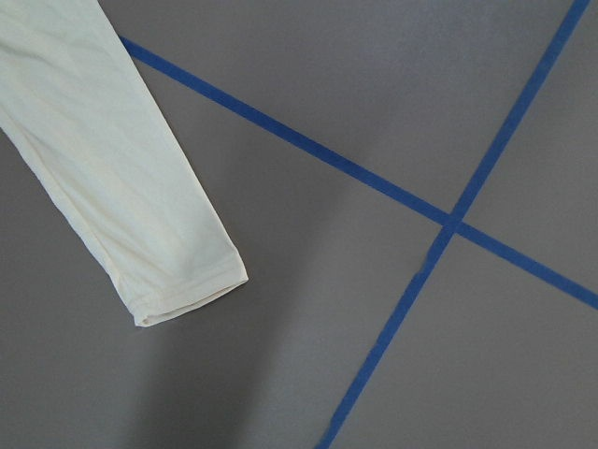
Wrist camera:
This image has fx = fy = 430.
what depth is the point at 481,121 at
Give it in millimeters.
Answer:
319
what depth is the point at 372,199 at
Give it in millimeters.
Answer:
328
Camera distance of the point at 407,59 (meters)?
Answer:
0.321
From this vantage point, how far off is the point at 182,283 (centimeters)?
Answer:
33.6
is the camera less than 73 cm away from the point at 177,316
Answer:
Yes
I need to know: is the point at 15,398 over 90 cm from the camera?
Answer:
No
